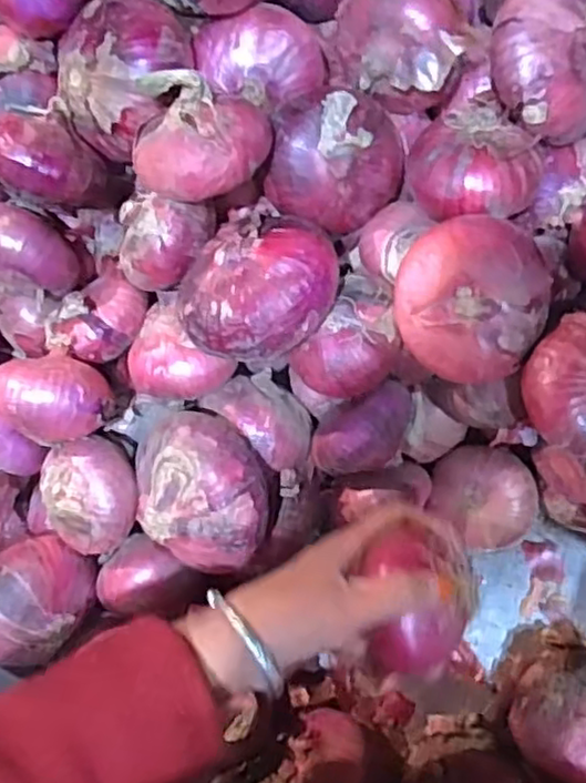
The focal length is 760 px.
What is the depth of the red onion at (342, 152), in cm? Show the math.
Opposite edges: (333, 87), (333, 234)
Real span ≈ 8.8 cm
Span in the image = 234 − 87 = 147 px
Distance = focal length × real span / span in the image = 760 × 8.8 / 147 = 45.5 cm
